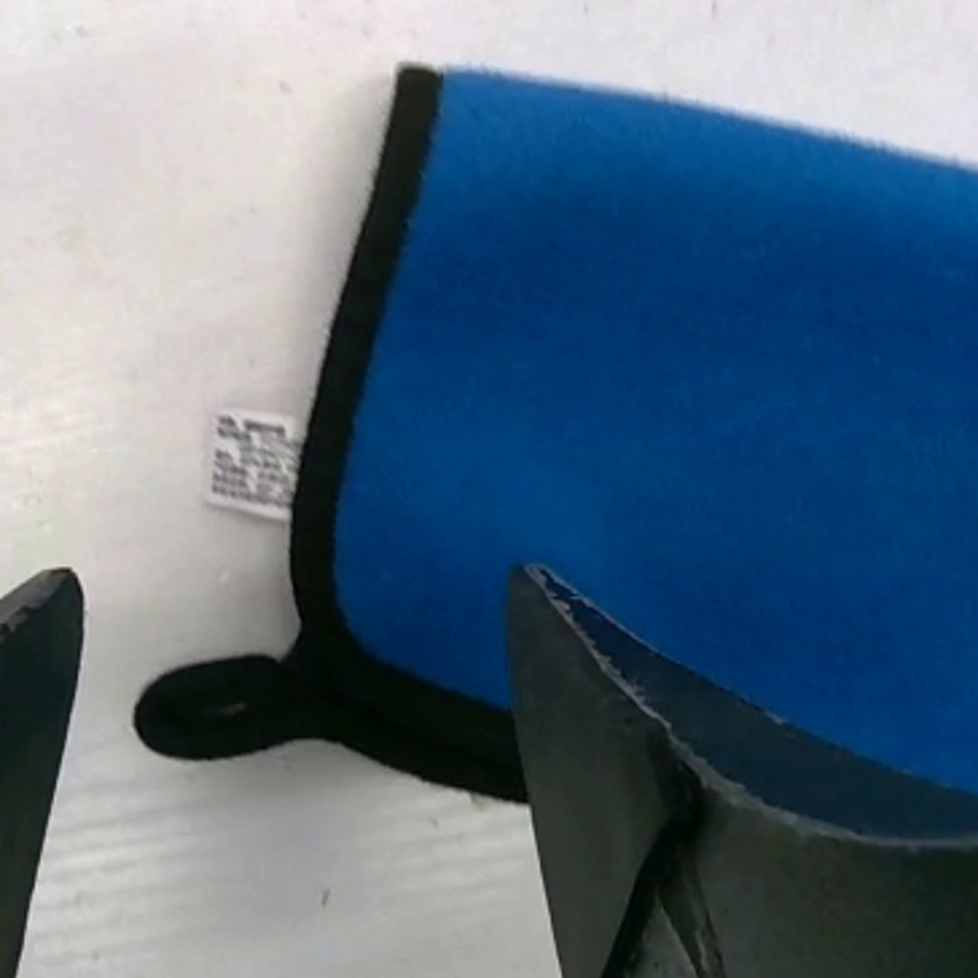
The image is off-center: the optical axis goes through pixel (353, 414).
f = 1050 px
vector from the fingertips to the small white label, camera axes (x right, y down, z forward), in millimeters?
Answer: (-12, -18, 67)
